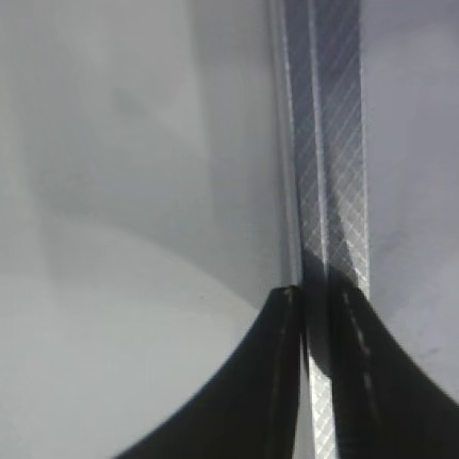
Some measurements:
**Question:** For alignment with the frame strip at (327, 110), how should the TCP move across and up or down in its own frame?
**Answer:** 0.2 centimeters to the right, 5.1 centimeters up

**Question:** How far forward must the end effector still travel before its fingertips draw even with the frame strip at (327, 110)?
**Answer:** 1.5 centimeters

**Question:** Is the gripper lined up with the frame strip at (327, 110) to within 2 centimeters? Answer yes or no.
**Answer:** no

